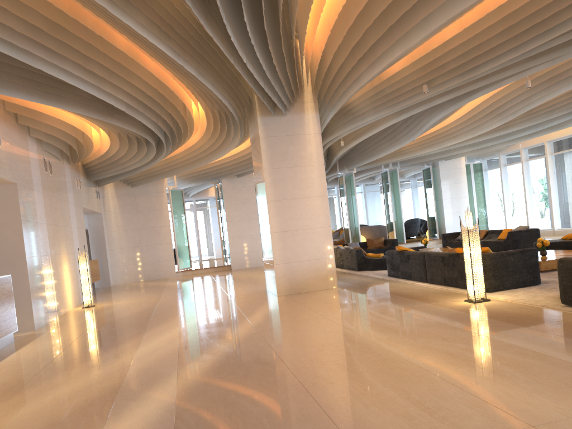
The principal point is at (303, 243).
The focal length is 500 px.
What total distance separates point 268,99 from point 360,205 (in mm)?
19756

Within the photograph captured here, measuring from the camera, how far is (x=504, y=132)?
1525 cm

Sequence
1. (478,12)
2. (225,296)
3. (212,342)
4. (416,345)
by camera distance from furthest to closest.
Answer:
(225,296)
(478,12)
(212,342)
(416,345)

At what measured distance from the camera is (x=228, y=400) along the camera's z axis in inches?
151

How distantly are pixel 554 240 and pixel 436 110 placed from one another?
4.23m

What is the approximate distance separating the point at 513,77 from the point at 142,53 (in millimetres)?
6429

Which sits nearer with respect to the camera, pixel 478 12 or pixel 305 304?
pixel 478 12

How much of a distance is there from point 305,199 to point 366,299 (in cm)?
270

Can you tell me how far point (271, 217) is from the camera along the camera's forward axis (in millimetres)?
9694

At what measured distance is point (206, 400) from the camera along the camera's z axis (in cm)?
388

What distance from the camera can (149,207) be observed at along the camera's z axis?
18.6m

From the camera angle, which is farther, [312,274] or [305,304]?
[312,274]

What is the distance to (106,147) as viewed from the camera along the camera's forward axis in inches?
520

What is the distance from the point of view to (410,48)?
23.5 feet

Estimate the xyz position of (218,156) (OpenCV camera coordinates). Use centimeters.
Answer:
(-240, -244, 1400)

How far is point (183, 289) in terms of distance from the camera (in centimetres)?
1349

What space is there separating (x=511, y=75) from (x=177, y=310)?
7.48 metres

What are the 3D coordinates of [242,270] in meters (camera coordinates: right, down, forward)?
(-2.22, 1.01, 18.21)

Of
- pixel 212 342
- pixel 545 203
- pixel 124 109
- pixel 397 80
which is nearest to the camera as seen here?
pixel 212 342

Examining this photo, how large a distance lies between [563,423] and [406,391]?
1.06 meters

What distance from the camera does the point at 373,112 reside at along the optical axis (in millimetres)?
10688

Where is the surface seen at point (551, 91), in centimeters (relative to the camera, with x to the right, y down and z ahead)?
(528, -323, 1053)

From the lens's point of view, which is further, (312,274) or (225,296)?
(225,296)
